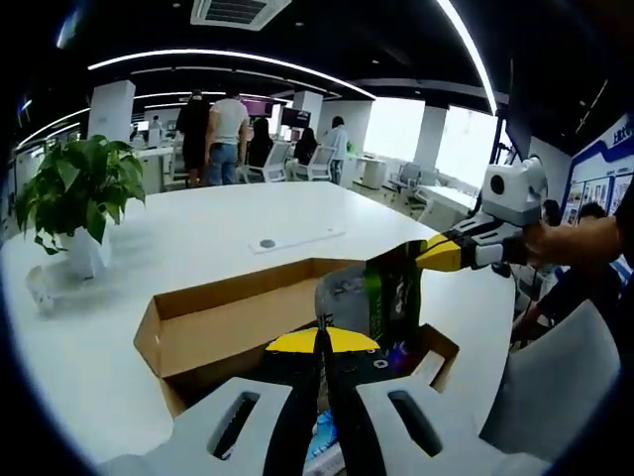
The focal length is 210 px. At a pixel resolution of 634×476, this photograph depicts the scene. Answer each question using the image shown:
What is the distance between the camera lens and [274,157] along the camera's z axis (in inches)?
96.82

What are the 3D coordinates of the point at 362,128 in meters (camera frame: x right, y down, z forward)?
(1.136, -3.175, 5.557)

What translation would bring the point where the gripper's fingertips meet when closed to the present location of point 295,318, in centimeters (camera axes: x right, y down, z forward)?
(-3.1, 4.7, 10.9)

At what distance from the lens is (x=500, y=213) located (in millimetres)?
180

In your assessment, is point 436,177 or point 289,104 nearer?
point 436,177

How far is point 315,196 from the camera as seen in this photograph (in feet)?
3.15

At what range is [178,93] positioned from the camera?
3823 millimetres

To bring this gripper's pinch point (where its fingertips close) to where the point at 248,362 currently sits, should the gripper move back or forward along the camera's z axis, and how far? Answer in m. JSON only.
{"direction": "forward", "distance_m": 0.047}

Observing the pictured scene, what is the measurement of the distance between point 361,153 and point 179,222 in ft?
18.72

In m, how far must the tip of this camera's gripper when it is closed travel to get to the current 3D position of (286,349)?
0.05

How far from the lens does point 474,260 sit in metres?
0.17

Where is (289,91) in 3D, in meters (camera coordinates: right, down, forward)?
(-1.173, -4.981, 5.946)

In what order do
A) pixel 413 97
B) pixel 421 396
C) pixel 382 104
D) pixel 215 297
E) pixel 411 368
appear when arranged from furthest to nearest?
pixel 382 104 → pixel 413 97 → pixel 215 297 → pixel 411 368 → pixel 421 396

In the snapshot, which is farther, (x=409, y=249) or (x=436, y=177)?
(x=436, y=177)

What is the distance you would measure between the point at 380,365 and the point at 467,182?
5.06 m

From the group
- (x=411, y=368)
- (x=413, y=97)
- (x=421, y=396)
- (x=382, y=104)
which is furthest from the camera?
(x=382, y=104)

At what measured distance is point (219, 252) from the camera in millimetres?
446

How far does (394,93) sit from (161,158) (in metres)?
5.65

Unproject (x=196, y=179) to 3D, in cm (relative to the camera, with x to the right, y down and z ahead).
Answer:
(-168.6, -74.1, 234.5)

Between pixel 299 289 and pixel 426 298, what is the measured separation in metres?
0.28

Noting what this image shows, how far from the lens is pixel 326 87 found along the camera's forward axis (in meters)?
5.29

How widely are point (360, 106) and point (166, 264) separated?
6.64 meters

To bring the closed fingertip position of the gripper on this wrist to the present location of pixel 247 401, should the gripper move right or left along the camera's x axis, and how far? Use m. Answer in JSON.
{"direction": "left", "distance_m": 0.022}

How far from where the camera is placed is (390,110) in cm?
481.1

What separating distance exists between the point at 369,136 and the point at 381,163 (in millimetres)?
1342

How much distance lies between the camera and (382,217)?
2.820ft

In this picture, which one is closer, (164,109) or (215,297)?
(215,297)
